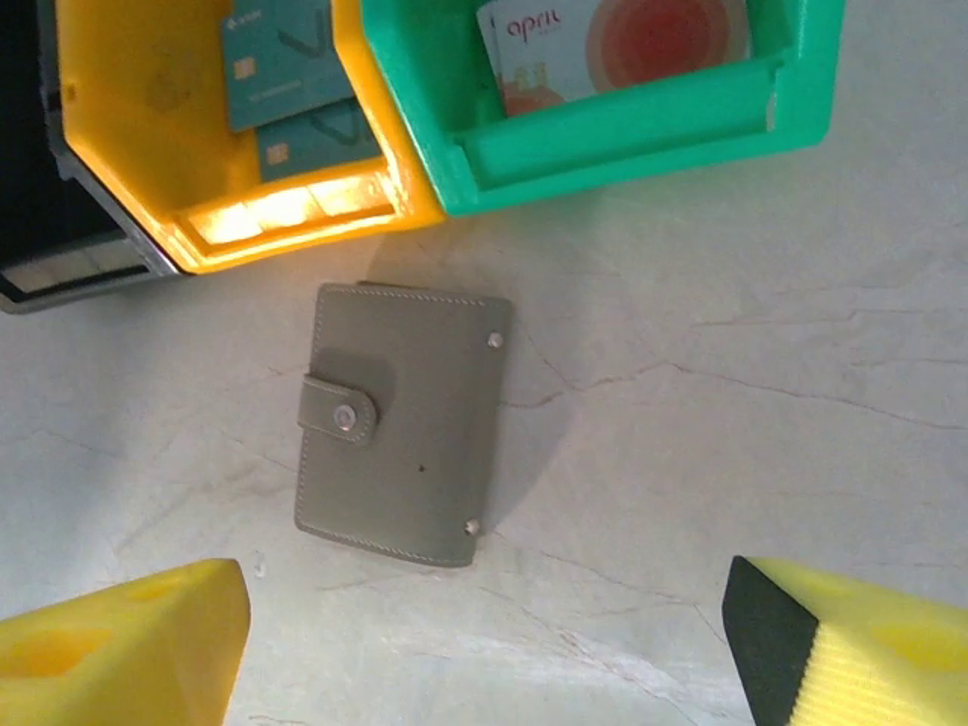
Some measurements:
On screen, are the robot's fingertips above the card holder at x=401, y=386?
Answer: no
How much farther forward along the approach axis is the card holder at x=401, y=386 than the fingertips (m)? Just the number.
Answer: 0.133
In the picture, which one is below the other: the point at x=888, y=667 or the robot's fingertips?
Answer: the point at x=888, y=667
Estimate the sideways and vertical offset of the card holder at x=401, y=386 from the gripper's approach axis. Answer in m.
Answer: left 0.031 / down 0.035
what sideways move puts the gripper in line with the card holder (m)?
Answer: left 0.031
